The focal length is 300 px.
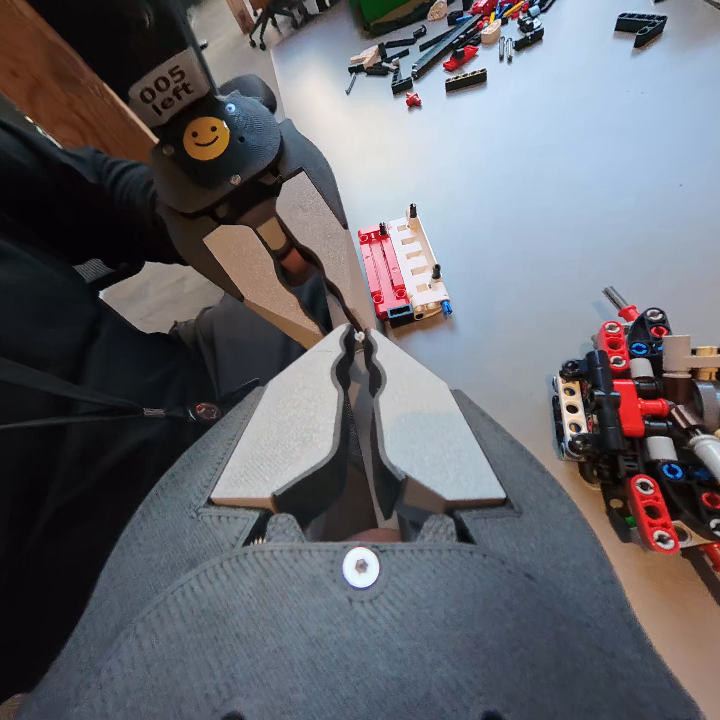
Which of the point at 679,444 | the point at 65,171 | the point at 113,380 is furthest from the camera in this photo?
the point at 65,171

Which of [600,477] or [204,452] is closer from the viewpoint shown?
[204,452]

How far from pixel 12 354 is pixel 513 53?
48.8 cm

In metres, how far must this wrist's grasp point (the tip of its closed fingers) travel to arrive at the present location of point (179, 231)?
0.112

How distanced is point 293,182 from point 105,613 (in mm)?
178

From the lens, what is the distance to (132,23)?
11.1 cm

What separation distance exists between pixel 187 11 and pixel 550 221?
647.3 centimetres

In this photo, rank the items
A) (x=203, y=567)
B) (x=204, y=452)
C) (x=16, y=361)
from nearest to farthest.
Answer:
(x=203, y=567) < (x=204, y=452) < (x=16, y=361)

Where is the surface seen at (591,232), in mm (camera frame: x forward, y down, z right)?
(186, -79, 143)

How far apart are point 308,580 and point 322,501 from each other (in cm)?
2.3

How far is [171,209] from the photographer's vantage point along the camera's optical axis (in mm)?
165

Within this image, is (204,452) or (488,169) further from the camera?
(488,169)

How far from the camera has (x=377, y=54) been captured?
0.395 m

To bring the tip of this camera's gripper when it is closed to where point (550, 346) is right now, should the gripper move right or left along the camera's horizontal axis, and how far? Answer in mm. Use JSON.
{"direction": "right", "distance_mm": 105}

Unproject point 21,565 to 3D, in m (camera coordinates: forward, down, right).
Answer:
(0.179, 0.122, -0.200)

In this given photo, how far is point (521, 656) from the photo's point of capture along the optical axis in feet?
0.135

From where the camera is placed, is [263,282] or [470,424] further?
[263,282]

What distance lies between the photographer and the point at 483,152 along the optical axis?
0.832ft

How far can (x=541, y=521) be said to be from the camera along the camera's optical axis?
6.1cm

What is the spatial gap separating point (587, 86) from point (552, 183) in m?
0.110

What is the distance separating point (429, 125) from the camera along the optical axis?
0.299m

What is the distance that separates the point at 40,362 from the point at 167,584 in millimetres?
246

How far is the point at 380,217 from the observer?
266mm

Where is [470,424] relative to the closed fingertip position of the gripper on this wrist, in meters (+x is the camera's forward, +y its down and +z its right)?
(-0.070, 0.032, 0.031)

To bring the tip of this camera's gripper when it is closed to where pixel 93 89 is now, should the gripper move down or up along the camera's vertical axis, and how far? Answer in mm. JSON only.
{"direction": "up", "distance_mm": 551}

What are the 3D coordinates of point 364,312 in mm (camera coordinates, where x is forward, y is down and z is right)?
(158, -25, 2)

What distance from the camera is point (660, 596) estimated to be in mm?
112
